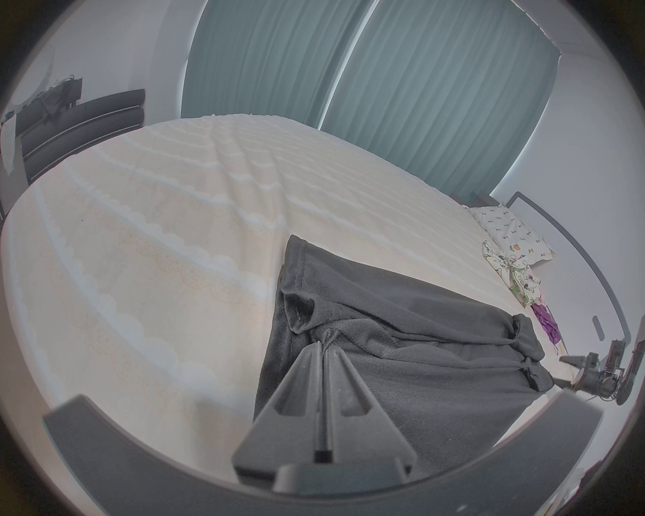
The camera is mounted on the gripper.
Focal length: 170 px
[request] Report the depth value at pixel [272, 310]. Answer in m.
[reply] Approximately 0.122 m.
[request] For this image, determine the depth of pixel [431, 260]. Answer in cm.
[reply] Depth: 27.4 cm.
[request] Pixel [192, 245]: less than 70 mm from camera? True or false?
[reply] False
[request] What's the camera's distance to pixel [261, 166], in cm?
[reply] 28.2 cm or so.
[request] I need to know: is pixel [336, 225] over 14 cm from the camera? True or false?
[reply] True
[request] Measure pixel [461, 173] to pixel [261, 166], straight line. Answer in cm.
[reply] That's roughly 187.7 cm.
